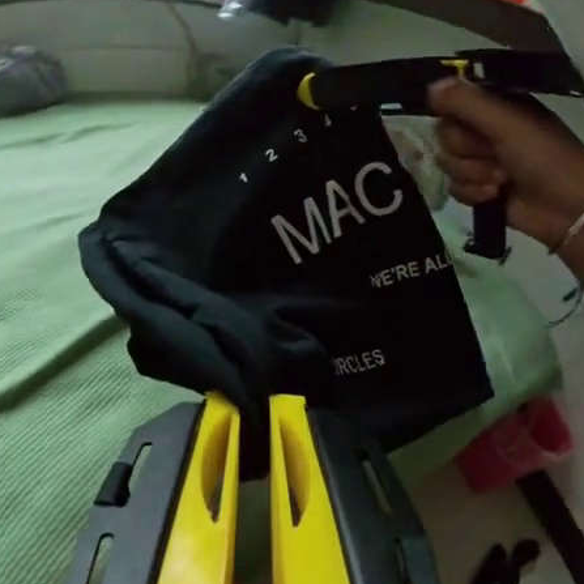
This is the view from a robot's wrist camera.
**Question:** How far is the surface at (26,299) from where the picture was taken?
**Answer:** Estimated at 55.8cm.

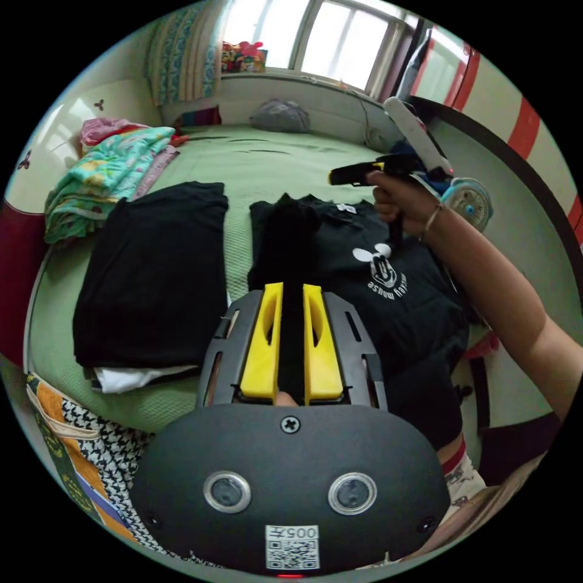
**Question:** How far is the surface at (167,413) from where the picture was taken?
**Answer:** Estimated at 24.4cm.

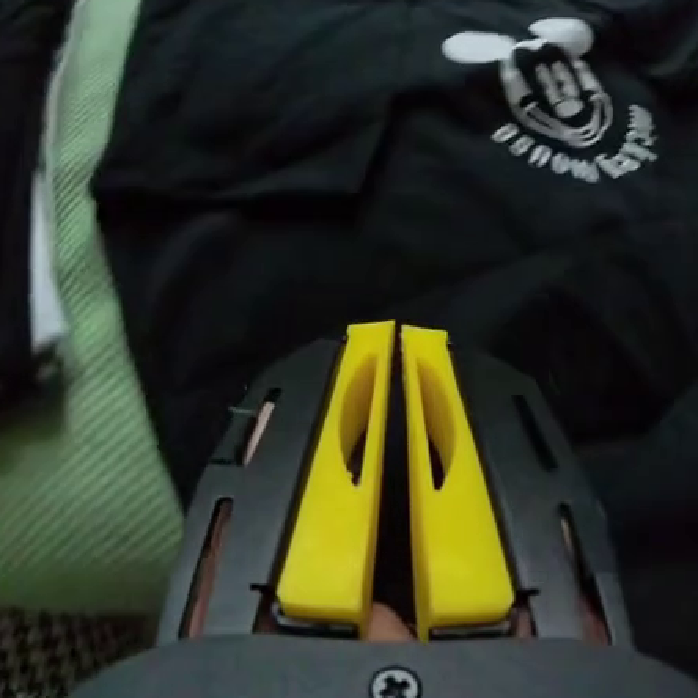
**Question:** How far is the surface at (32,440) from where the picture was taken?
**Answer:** Estimated at 28.6cm.

